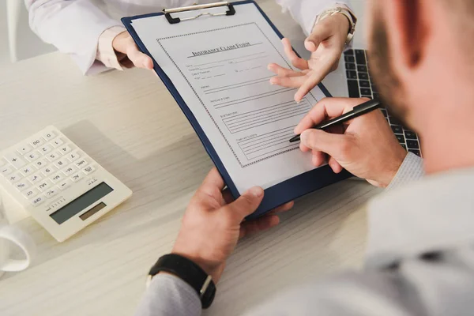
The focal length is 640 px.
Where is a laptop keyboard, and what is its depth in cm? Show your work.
Pixel: (370, 92)
Edge pixels: (344, 53), (420, 156)
Apparent size = √((420 - 344)² + (156 - 53)²) = 128 px
Actual size ≈ 20.6 cm
Distance from the camera = focal length × actual size / apparent size = 640 × 20.6 / 128 = 103.0 cm
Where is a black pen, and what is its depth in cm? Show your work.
Pixel: (346, 116)
Edge pixels: (290, 141), (379, 102)
Apparent size = √((379 - 290)² + (141 - 102)²) = 97 px
Actual size ≈ 12.8 cm
Distance from the camera = focal length × actual size / apparent size = 640 × 12.8 / 97 = 84.5 cm
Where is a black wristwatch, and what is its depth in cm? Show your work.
Pixel: (186, 276)
Edge pixels: (158, 259), (215, 293)
Apparent size = √((215 - 158)² + (293 - 259)²) = 66 px
Actual size ≈ 7.6 cm
Distance from the camera = focal length × actual size / apparent size = 640 × 7.6 / 66 = 73.7 cm
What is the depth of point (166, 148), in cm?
89.6
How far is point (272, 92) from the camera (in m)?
0.920
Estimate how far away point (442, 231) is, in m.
0.564
